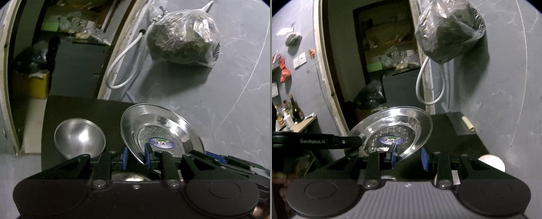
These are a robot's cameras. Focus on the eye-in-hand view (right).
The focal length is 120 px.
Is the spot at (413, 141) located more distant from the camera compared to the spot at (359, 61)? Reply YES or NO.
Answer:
NO
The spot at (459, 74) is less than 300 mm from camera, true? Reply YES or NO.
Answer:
NO
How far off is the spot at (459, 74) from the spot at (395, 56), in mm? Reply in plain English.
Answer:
My estimate is 1656 mm.
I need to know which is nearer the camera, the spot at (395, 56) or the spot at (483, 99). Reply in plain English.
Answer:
The spot at (483, 99) is closer.
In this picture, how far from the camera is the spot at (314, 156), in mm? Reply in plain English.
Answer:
Somewhere near 956 mm.
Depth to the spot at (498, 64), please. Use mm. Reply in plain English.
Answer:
Maybe 236 mm.
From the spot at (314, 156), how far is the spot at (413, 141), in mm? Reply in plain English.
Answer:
It comes to 1295 mm.
